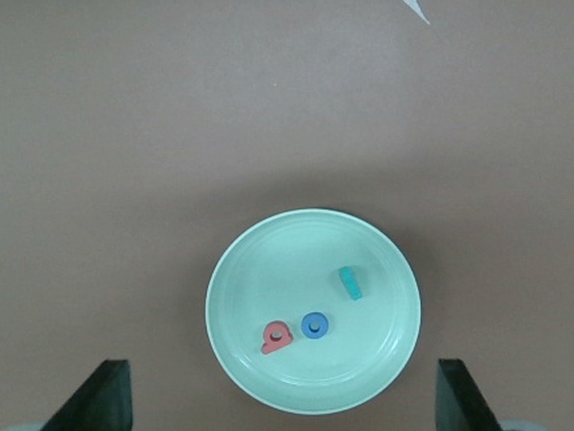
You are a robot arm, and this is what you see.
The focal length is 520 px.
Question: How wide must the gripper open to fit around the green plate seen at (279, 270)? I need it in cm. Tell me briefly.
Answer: 19.7 cm

